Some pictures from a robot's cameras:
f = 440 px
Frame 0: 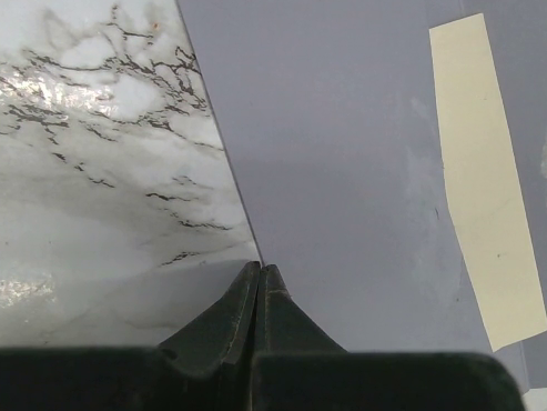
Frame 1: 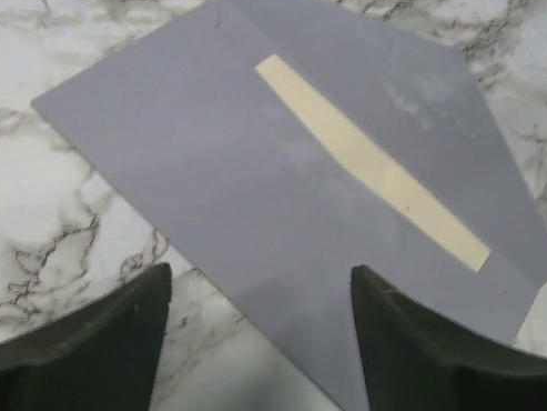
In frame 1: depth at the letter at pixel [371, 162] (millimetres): 212
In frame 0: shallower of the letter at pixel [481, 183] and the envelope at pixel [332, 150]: envelope
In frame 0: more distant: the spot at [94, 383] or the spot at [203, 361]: spot at [203, 361]
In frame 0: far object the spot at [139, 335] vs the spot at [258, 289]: spot at [139, 335]
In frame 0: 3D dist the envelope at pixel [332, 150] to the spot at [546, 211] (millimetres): 120
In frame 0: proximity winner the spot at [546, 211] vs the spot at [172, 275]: spot at [172, 275]
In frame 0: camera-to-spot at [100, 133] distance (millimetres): 131
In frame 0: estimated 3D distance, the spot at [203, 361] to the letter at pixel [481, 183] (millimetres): 158
